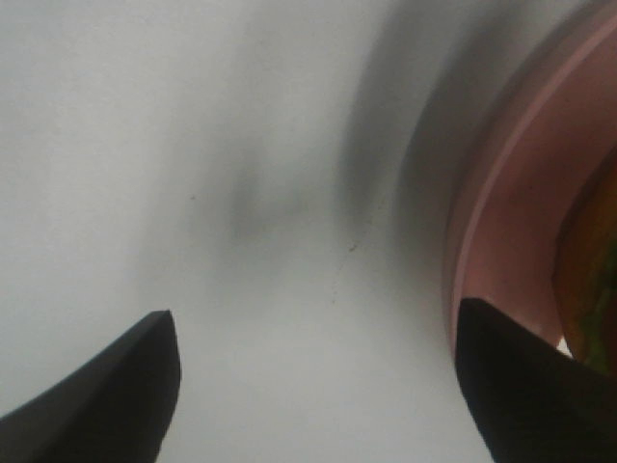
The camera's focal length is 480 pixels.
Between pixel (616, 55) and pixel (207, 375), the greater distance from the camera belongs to pixel (207, 375).
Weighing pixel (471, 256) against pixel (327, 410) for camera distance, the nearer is pixel (471, 256).
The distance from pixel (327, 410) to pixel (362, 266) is 6.5cm.
